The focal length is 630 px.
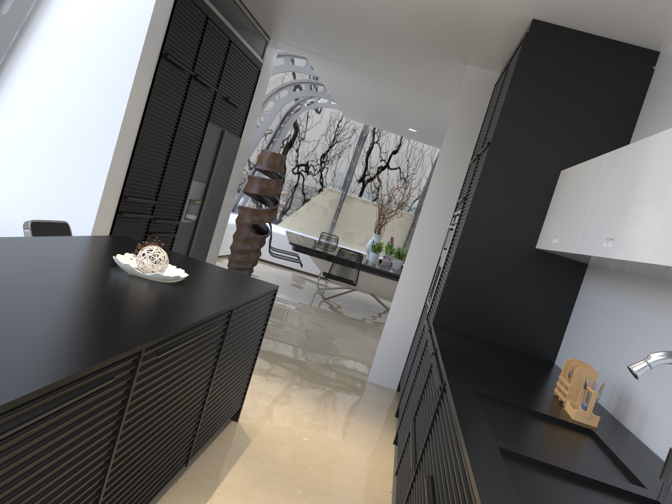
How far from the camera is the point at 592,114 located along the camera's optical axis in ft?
13.0

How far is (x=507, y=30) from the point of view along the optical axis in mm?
4337

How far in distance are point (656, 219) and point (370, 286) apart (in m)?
7.23

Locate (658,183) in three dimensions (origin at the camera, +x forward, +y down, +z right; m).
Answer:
(2.28, -0.25, 1.17)

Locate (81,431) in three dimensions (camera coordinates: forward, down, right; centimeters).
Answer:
(155, 45, -64)

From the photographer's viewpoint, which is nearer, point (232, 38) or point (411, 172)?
point (232, 38)

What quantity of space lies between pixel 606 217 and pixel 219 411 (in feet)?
6.73

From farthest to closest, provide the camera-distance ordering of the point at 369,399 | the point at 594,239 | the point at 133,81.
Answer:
the point at 369,399
the point at 133,81
the point at 594,239

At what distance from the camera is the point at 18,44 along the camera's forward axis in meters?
4.32

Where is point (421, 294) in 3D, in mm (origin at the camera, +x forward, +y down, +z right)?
(5530, 371, 756)

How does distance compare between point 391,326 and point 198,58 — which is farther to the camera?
point 391,326

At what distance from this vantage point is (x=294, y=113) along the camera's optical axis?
11.7 metres

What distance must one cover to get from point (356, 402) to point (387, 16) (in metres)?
2.97

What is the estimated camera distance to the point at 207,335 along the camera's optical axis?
2450 millimetres

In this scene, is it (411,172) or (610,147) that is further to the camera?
(411,172)

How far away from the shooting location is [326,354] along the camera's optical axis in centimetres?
614

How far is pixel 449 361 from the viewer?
9.68ft

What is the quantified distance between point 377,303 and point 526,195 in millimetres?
7287

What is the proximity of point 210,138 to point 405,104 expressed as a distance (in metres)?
3.02

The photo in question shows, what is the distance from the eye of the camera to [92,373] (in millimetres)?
1519

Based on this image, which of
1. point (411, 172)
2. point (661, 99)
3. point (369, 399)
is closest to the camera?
point (661, 99)

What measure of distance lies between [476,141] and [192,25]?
99.2 inches

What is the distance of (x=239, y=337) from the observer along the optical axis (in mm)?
3074
